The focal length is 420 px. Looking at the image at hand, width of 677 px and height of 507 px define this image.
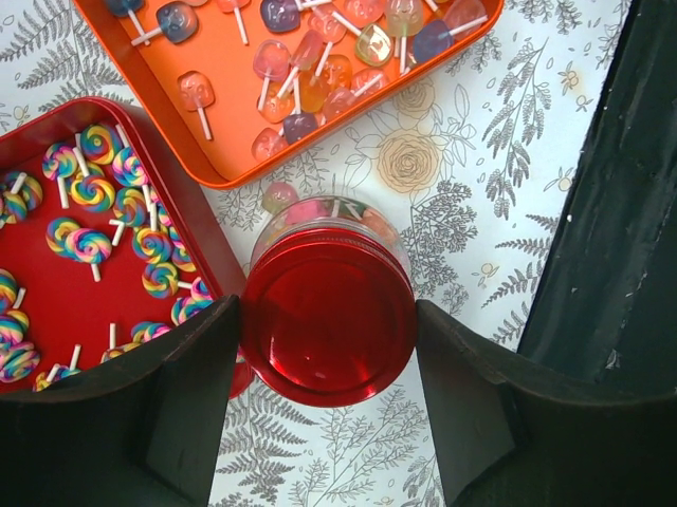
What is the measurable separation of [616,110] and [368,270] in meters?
0.230

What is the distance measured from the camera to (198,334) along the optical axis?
10.5 centimetres

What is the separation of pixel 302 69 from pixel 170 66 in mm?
83

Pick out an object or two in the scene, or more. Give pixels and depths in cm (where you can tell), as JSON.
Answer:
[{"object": "clear jar", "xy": [318, 217]}, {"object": "orange tray", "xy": [160, 74], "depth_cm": 25.4}, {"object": "red tray", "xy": [116, 280], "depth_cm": 28.5}, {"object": "round red lid", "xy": [329, 318], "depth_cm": 14.2}]

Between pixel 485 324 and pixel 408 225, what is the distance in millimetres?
91

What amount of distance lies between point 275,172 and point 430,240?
0.366 ft

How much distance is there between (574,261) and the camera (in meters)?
0.282

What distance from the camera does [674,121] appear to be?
0.854ft

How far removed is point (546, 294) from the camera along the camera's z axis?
28.7cm

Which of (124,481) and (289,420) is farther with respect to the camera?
(289,420)

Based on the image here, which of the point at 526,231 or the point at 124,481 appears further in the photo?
the point at 526,231

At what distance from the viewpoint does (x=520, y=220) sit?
27.4cm

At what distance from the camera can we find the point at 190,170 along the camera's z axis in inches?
8.45

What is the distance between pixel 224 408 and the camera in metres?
0.128

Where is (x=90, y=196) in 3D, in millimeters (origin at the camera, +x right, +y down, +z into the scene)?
(-151, -38, 260)

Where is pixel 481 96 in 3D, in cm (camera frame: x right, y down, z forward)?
(9.5, -10.0, 25.7)

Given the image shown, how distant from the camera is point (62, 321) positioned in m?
0.292

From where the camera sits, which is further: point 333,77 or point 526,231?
point 526,231
